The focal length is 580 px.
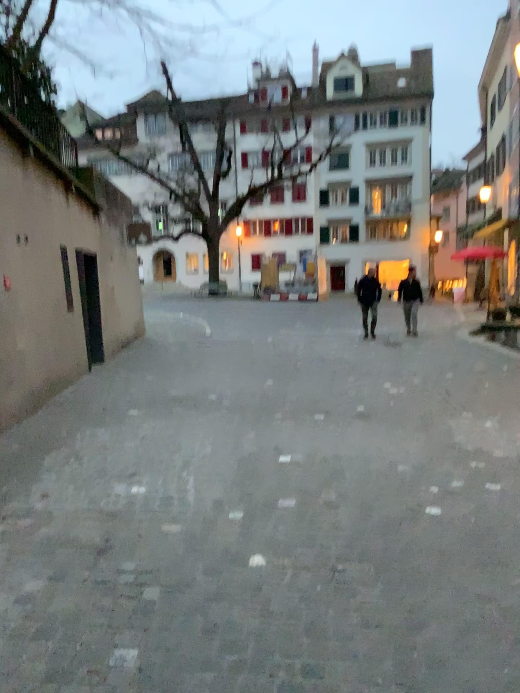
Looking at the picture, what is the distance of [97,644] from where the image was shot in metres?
2.14

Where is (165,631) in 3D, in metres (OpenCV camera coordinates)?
(-0.36, 1.13, 2.22)

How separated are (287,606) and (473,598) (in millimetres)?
794

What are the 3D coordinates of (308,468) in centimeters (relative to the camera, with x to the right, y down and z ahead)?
(35, 92, 409)

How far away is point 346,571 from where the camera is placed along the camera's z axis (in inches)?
105

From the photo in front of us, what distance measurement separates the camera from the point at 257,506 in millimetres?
3422

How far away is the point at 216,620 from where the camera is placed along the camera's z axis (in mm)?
2297

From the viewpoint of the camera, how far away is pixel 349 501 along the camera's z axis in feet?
11.5

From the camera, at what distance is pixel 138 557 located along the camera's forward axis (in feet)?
9.13

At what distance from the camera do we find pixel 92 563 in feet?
8.96

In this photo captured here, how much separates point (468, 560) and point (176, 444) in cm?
255

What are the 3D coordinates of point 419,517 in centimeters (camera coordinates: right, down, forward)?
(91, 100, 324)

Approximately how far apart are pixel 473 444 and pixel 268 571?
2.51 metres

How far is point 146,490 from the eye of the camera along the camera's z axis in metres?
3.67

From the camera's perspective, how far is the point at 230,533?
3.06 m

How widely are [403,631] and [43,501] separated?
2268mm
